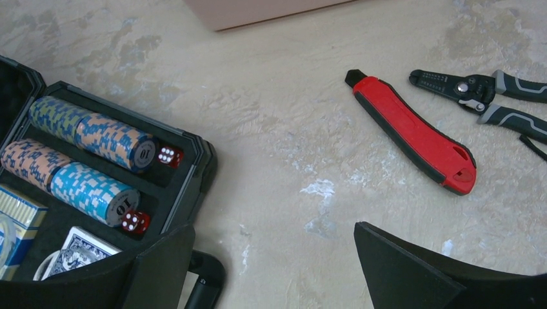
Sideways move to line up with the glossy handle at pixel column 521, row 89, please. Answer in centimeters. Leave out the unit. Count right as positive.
23.1
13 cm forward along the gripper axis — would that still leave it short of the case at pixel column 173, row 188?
no
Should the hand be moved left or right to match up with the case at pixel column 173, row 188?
left
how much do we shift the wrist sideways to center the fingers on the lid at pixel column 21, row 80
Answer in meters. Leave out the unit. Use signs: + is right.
-0.276
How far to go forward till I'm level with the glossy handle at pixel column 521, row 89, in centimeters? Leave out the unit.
14.7
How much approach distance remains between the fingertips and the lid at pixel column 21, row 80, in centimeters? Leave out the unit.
20.0
